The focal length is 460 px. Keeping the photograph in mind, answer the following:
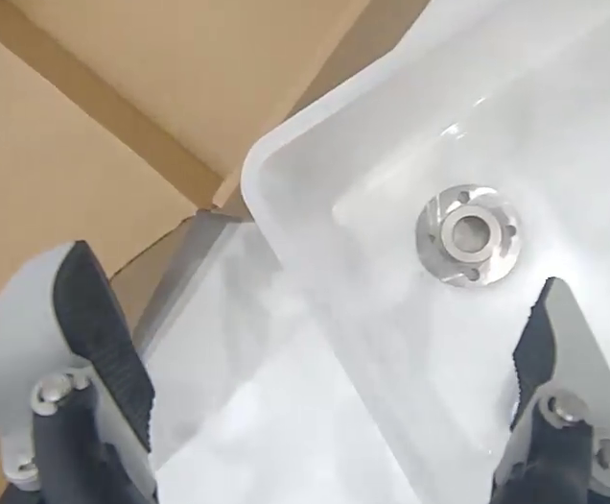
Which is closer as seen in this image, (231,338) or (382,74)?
(382,74)

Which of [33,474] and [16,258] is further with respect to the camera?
[16,258]

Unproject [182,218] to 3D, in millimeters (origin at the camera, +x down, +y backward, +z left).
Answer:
(-16, -216, 58)

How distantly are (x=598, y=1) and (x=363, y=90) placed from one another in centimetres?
15.0

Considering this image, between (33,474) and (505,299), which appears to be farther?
(505,299)

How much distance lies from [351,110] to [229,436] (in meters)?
0.198

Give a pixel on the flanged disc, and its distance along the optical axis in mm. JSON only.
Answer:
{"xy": [466, 234], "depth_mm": 250}

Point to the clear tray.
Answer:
(263, 170)

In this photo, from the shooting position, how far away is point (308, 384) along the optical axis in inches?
10.42

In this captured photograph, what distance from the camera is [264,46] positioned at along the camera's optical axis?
270 mm

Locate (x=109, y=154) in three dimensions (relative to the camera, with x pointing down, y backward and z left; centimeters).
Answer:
(-4.9, -22.8, 9.8)

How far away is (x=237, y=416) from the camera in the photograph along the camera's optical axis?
10.76 inches

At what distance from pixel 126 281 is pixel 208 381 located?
0.098m

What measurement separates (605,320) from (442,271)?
0.085 m

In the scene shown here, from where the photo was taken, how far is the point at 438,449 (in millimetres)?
247

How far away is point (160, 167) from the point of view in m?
0.228

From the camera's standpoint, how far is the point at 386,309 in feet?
0.843

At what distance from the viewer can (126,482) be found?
0.247 feet

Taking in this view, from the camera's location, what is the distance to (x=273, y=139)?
18.7 cm
